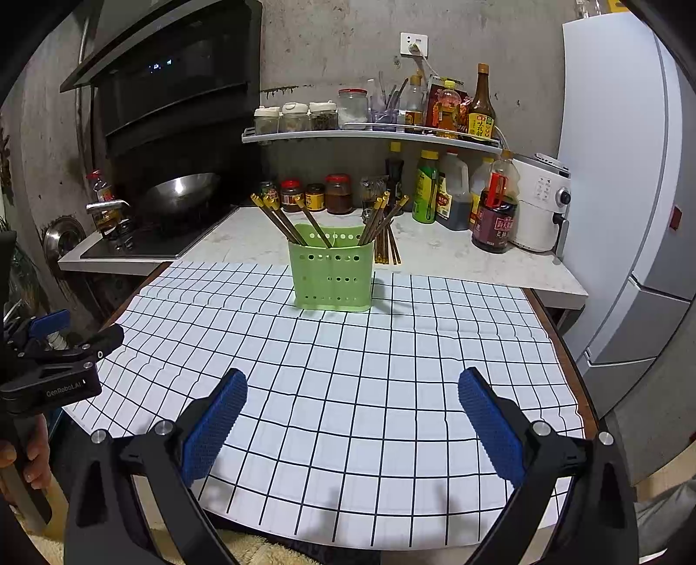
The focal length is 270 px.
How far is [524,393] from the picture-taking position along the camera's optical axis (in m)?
0.326

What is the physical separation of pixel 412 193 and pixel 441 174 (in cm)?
12.9

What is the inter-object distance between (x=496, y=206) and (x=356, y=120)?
1.535ft

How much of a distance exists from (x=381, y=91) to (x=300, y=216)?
48.6cm

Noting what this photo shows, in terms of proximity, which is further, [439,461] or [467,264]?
[467,264]

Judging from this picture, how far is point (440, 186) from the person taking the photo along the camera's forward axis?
76.4cm

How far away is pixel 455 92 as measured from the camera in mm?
563

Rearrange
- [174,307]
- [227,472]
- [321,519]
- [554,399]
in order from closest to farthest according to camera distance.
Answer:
1. [321,519]
2. [227,472]
3. [554,399]
4. [174,307]

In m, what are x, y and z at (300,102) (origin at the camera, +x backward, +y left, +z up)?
(-0.712, 0.169, 0.651)

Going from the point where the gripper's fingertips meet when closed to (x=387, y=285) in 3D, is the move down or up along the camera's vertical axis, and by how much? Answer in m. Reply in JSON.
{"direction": "up", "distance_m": 0.061}

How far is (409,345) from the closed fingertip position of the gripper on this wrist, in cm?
30.0

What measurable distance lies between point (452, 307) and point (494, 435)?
0.441m

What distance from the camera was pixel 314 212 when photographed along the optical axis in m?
0.892

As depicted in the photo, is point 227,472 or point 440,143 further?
point 440,143

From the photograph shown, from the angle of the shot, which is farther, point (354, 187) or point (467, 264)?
point (354, 187)

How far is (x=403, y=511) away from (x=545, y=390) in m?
0.288

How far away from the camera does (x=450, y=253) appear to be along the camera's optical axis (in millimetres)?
675

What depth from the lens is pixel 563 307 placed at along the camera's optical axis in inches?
22.32

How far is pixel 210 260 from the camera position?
634 millimetres

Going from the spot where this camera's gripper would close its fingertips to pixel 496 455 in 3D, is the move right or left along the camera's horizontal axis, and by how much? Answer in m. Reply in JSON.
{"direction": "right", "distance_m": 0.048}

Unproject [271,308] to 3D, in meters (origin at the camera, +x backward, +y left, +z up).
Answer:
(-0.476, 0.147, -0.021)

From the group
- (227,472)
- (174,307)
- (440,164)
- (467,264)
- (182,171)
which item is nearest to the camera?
(227,472)

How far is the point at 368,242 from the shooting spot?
0.401m

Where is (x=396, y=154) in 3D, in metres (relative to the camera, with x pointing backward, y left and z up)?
(-0.769, -0.147, 0.463)

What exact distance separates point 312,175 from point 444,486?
93.9 centimetres

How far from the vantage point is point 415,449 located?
0.904 ft

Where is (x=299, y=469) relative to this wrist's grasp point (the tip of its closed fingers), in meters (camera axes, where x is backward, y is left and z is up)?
(-0.126, 0.060, -0.159)
